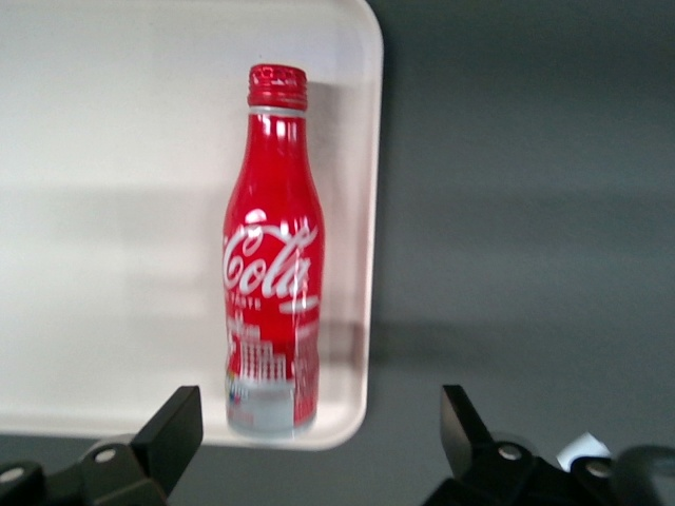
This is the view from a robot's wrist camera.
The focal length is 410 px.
Suppose I mirror this picture across its vertical axis. Would the tray at (122, 92) then appear on the left or right?
right
Would the NumPy slice img[:, img.shape[1] // 2:] include the part of the tray at (122, 92)?
no
